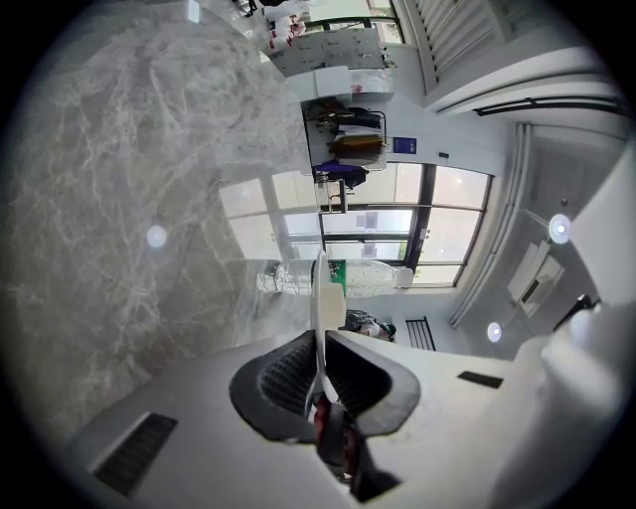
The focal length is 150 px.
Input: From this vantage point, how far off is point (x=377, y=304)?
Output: 444.3cm
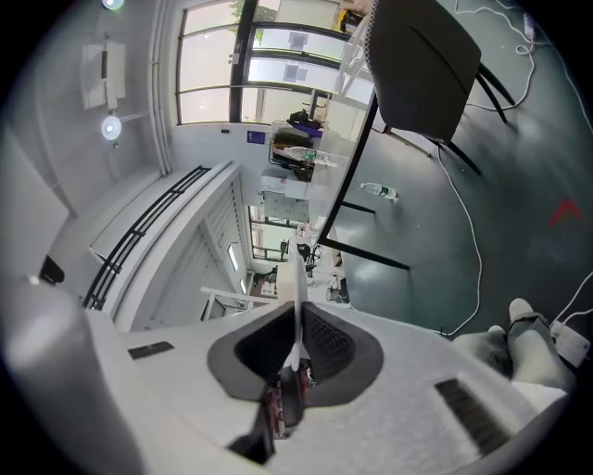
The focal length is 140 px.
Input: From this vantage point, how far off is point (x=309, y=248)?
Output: 422.9cm
